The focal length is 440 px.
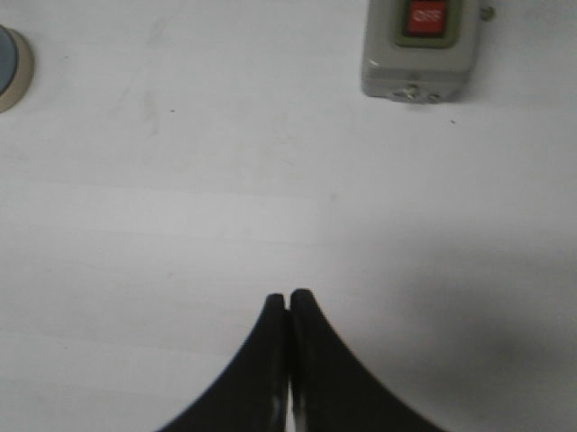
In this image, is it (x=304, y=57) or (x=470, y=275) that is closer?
(x=470, y=275)

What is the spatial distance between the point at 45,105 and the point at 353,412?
318 mm

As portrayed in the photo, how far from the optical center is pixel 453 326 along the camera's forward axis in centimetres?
27.7

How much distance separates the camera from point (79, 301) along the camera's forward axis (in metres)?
0.297

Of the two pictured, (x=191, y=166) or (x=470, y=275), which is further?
(x=191, y=166)

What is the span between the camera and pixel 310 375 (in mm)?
77

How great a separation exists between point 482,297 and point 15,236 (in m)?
0.309

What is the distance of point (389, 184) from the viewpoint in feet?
0.945

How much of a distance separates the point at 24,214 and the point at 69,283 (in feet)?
0.187

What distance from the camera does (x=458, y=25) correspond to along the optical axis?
0.241 meters

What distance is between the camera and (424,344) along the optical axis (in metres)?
0.278

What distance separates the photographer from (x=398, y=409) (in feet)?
0.216

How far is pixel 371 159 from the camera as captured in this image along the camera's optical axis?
0.290 meters

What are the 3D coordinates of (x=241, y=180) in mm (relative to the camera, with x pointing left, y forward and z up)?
(30, 296, 17)

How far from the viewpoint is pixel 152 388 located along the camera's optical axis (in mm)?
289

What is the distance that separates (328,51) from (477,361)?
219 millimetres

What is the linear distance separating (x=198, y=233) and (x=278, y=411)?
0.775 ft

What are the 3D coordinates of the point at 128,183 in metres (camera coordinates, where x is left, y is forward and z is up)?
(0.106, 0.301, 0.015)

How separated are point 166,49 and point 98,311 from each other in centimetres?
18.3

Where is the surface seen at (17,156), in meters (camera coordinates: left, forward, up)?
(0.185, 0.309, 0.034)
